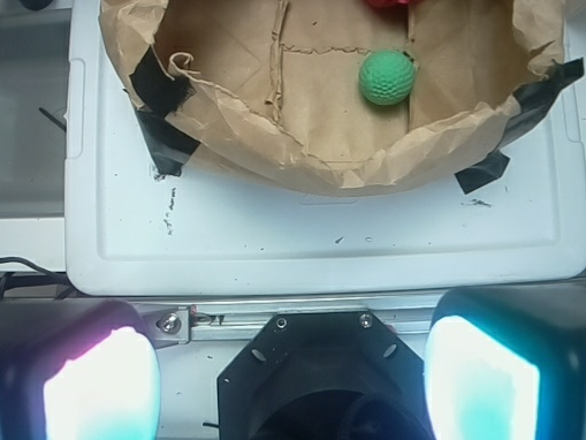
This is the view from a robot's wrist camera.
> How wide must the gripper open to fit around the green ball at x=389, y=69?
3.9 cm
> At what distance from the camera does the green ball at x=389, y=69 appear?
26.2 cm
